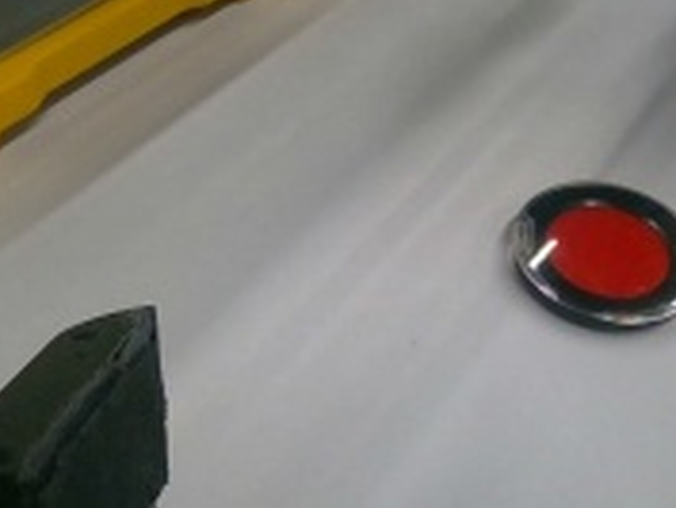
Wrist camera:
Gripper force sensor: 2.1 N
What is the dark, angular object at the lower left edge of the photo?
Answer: It looks like a finger of the robot's gripper.
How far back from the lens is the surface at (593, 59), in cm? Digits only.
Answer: 36.1
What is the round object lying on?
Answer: A white surface
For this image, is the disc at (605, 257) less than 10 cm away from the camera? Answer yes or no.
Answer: No.
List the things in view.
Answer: A red and black disc, a dark gripper finger, a yellow-edged object, a white surface
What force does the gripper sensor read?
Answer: 2.1 N
